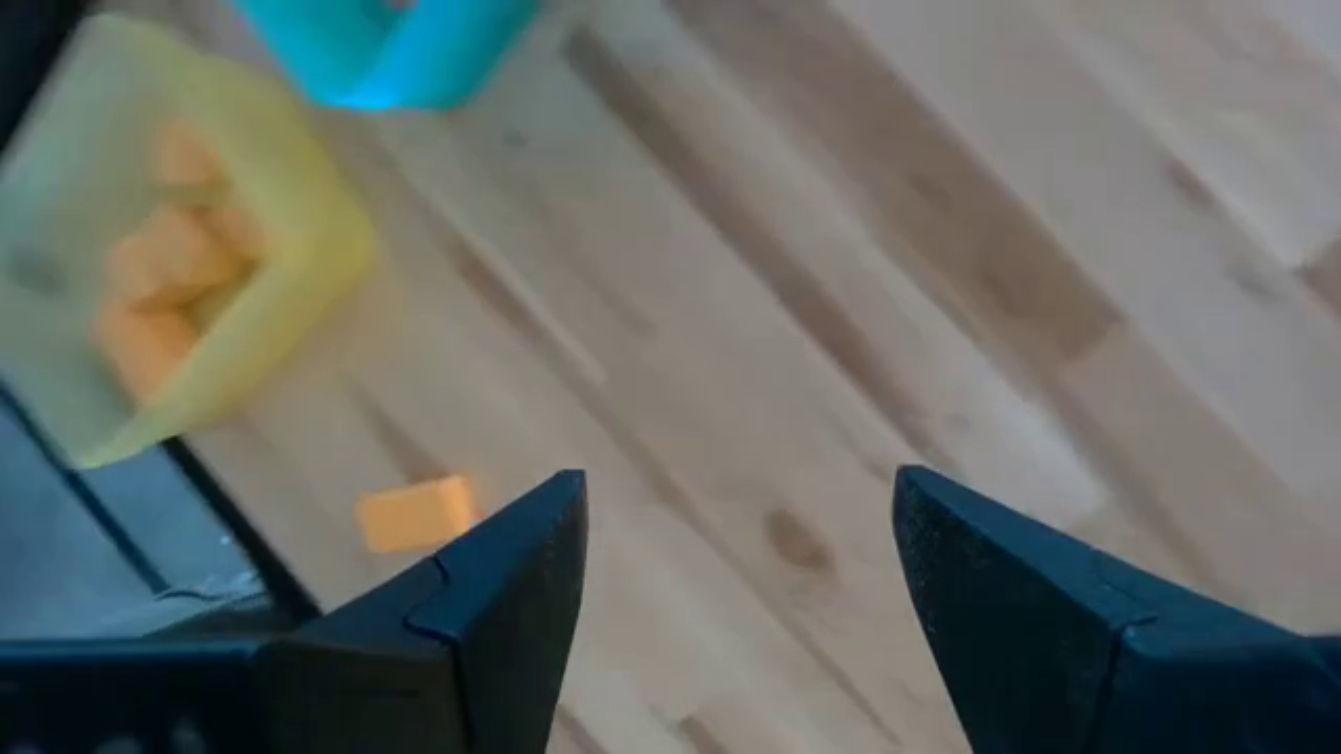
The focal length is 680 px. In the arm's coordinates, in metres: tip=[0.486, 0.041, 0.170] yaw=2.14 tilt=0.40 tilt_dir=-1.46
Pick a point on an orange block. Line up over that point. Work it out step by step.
Orange block: pixel (415, 516)
Spot straight below the gripper: (867, 348)
Error right in the picture ≈ -0.212 m
Error up in the picture ≈ -0.092 m
Picture right, in the arm's axes = (cos(yaw), sin(yaw)) = (cos(2.14), sin(2.14)) = (-0.539, 0.842)
Picture up, in the arm's axes = (-sin(yaw), cos(yaw)) = (-0.842, -0.539)
Move = error right × picture right + error up × picture up = -0.212 × (-0.539, 0.842) + (-0.092) × (-0.842, -0.539) = (0.192, -0.129) m
New position = tip + move = (0.486, 0.041) + (0.192, -0.129) = (0.678, -0.088) m
Length of the move = √(0.192² + (-0.129)²) = 0.231 m
Lined up already (within 0.02 m)? 0.231 ≥ 0.02, so no
